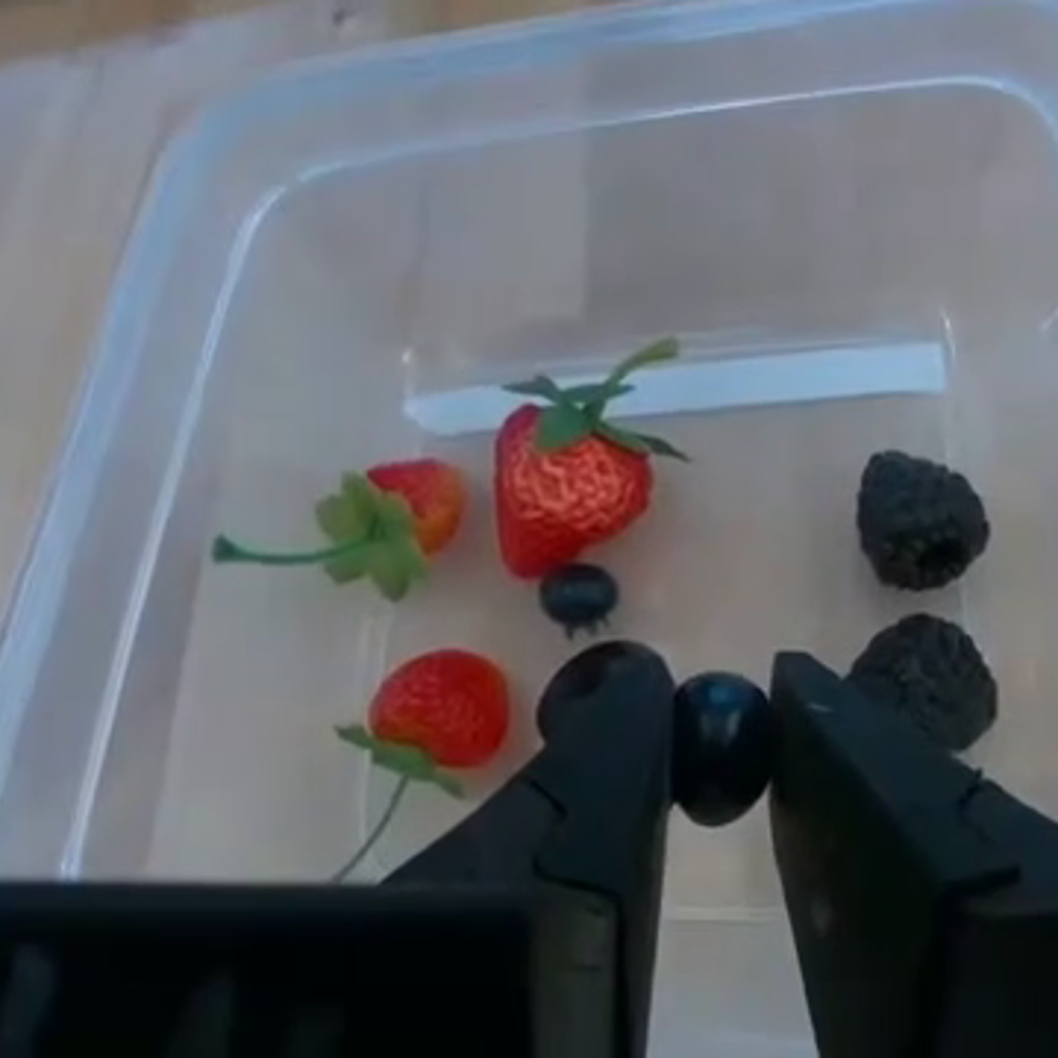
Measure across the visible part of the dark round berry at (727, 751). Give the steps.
Actual size ~ 1.5 cm
Edge pixels: (727, 674), (727, 821)
Size in the image = 821 - 674 = 147 px
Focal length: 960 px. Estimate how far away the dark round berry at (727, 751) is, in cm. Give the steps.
Distance from the camera = focal length * actual size / size in the image = 960 * 1.5 / 147 = 9.8 cm
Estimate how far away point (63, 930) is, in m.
0.035
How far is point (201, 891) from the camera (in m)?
0.037
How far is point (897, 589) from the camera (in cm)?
18.4
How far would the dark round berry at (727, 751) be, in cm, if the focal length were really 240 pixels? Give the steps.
Distance from the camera = focal length * actual size / size in the image = 240 * 1.5 / 147 = 2.4 cm
